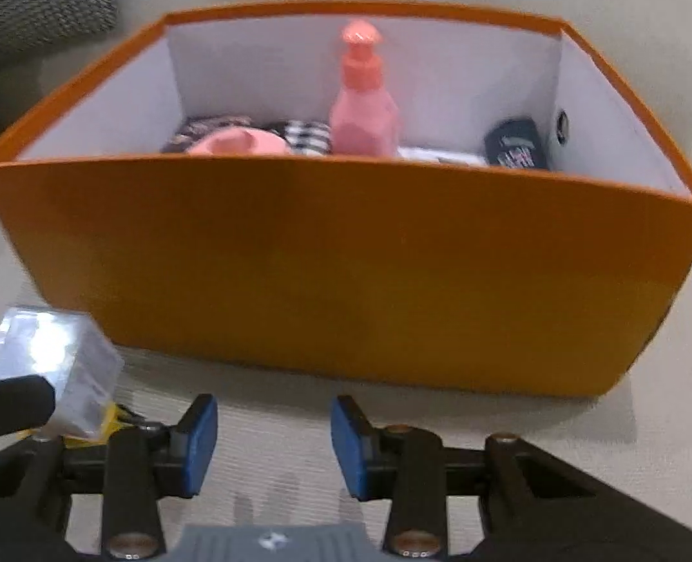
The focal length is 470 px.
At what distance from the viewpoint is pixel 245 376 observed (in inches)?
8.90

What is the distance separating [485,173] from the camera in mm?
134

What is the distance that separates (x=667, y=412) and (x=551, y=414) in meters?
0.065

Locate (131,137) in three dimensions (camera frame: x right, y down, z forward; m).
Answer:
(-0.135, -0.094, 0.280)

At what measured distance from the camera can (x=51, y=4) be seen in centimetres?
30.1

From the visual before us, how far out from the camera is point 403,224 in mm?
152

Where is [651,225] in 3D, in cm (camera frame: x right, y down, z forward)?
(10.0, -1.9, 13.6)

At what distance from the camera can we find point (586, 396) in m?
0.210

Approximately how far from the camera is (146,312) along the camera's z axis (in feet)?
0.683

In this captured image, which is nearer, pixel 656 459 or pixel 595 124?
pixel 656 459

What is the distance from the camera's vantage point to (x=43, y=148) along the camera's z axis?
20.2 centimetres

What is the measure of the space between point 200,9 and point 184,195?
8.48 inches

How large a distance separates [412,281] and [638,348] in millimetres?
107

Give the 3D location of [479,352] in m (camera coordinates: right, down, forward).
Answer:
(0.056, 0.029, 0.195)

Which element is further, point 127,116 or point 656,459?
point 127,116

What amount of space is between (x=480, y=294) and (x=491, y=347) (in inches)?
1.30

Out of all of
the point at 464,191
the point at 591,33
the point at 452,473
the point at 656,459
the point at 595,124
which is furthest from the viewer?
the point at 591,33

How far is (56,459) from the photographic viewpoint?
7.3 cm

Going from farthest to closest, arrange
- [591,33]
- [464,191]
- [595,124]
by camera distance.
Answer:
[591,33]
[595,124]
[464,191]

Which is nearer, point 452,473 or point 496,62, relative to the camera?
point 452,473

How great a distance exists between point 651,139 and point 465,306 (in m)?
0.118

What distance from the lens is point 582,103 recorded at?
0.256 meters

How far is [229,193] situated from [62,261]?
9.8 cm
